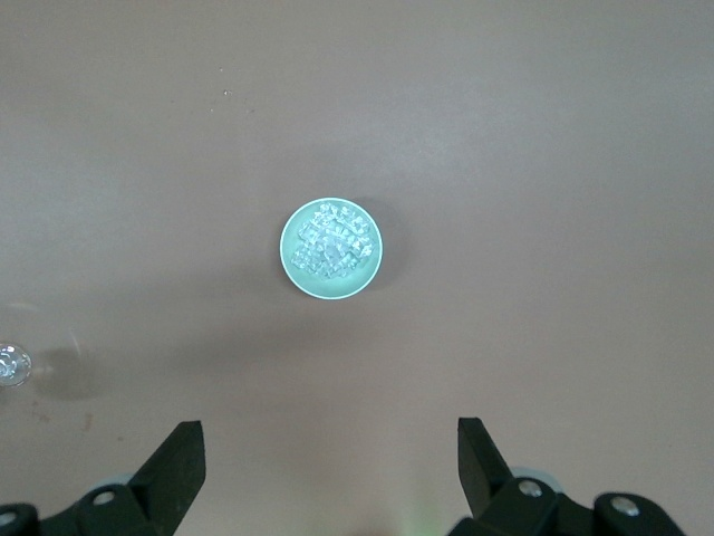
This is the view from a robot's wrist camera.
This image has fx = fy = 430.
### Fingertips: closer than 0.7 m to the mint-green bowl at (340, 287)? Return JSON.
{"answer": true}

